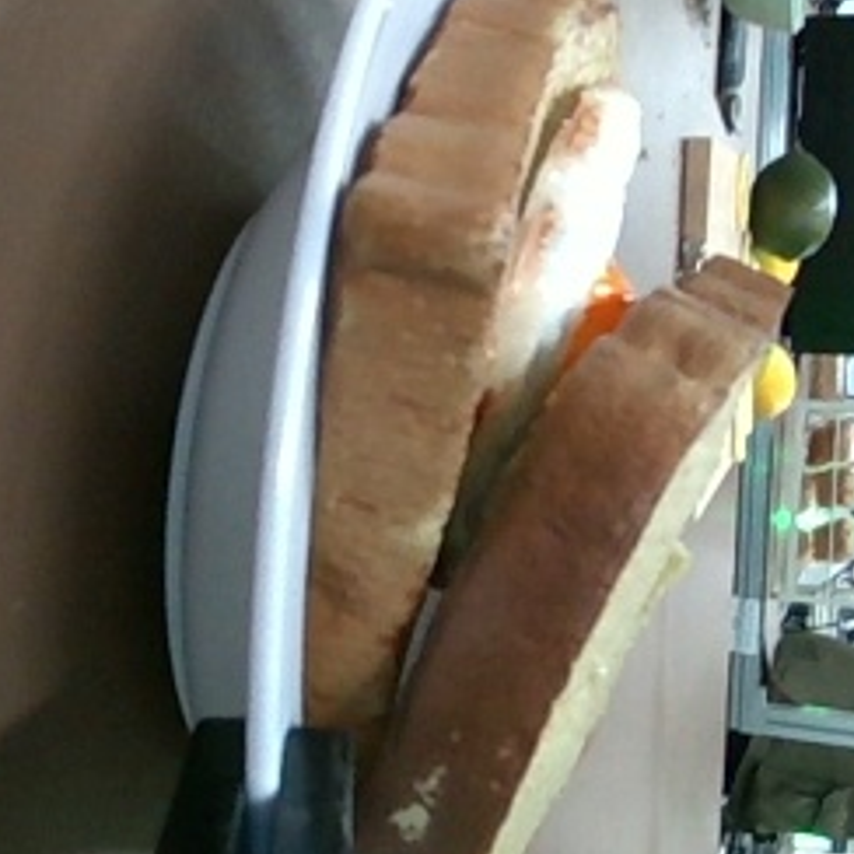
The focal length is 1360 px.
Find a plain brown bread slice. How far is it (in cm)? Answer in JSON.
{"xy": [526, 40], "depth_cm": 18.6}
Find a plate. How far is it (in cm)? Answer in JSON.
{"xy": [222, 516], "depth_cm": 17.7}
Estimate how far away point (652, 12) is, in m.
0.67
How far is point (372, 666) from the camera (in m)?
0.17
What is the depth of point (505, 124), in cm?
17.2
